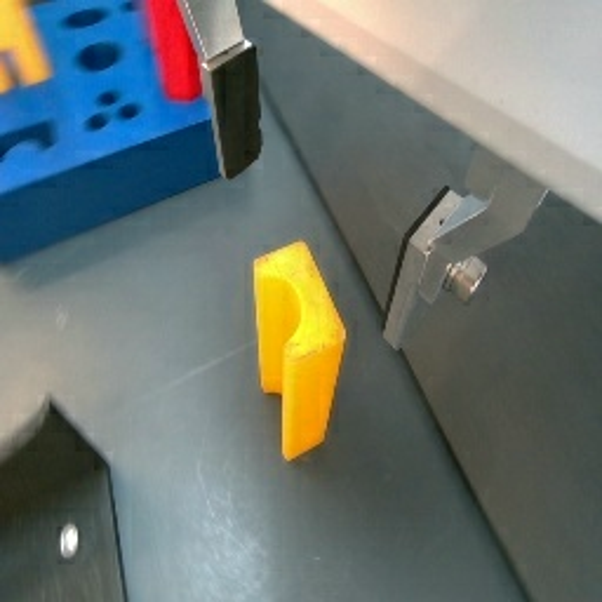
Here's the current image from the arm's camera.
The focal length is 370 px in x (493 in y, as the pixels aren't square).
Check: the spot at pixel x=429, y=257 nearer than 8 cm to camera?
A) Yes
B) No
B) No
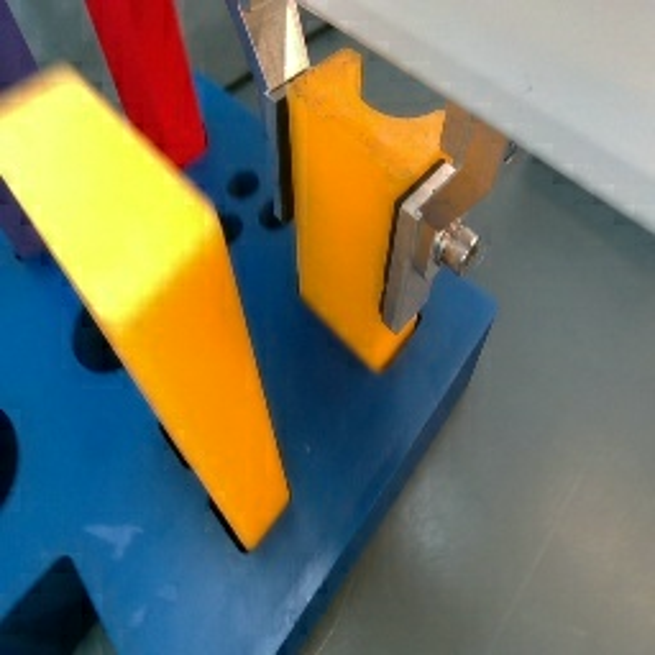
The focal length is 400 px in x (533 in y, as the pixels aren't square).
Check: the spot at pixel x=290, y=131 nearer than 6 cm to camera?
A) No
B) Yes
A) No
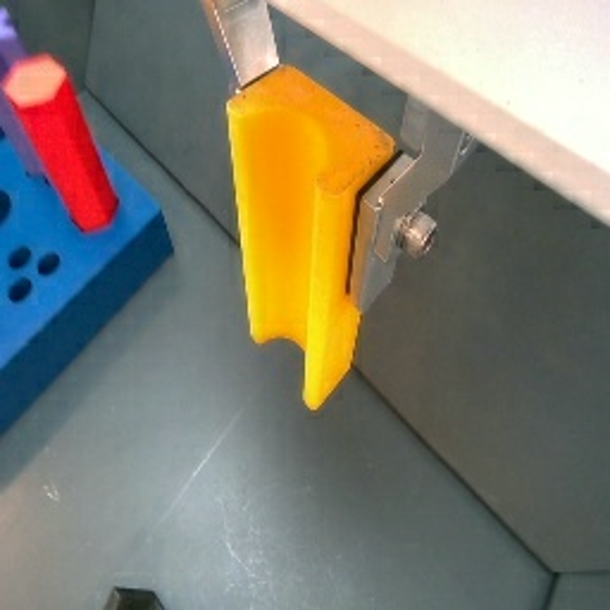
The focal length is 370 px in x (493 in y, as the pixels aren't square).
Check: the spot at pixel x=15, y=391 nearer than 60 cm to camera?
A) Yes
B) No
A) Yes
